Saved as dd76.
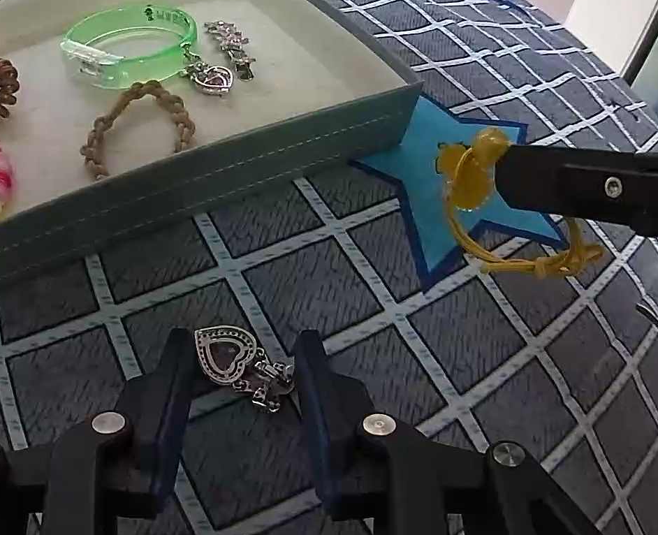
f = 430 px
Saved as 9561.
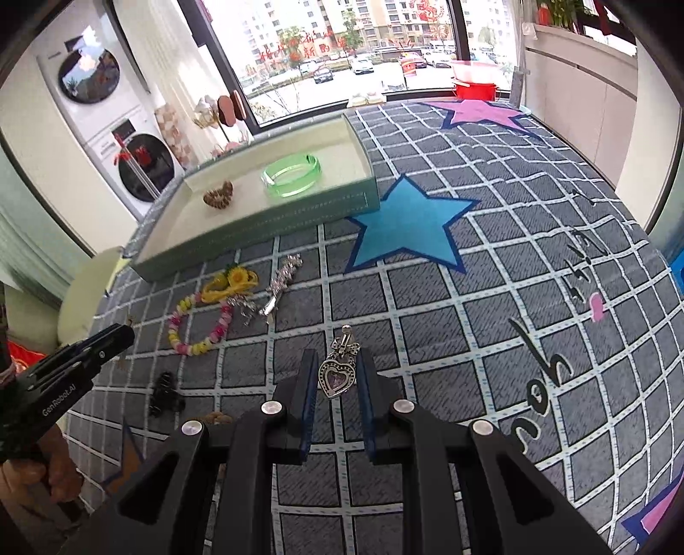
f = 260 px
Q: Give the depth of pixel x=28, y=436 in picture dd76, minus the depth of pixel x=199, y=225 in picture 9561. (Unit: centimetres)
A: -20.2
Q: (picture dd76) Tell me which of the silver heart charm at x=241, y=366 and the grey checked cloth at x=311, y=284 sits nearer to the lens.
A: silver heart charm
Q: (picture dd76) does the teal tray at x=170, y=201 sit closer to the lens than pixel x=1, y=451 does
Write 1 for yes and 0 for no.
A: 0
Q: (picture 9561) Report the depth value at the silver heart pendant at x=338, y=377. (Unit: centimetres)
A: 12.6
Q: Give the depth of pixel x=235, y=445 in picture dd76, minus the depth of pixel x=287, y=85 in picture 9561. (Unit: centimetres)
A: -140.3
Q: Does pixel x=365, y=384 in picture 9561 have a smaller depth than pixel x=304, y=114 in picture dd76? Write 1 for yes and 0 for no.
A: 1
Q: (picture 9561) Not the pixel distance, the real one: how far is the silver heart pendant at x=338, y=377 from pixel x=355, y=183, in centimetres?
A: 15.2
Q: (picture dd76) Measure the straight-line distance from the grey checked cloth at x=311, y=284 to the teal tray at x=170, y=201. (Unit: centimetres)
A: 5.5
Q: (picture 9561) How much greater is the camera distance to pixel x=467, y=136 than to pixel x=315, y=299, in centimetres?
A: 8.1
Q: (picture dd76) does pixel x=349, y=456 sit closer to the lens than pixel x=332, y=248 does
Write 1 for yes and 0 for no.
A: 1
